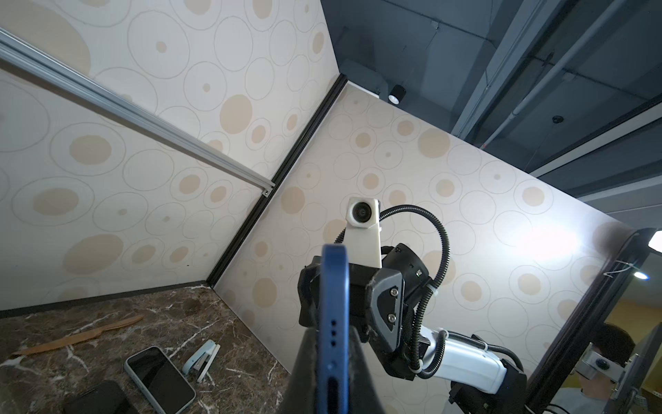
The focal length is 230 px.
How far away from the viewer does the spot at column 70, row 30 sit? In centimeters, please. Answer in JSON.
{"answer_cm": 33.5}

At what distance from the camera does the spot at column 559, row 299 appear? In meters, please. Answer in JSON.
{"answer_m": 0.665}

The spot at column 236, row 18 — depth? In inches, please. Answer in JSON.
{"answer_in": 19.9}

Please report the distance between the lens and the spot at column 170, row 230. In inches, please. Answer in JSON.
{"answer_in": 26.5}

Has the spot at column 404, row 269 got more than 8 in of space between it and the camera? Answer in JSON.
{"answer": true}

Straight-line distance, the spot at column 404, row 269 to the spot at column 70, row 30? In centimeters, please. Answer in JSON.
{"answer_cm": 57.1}

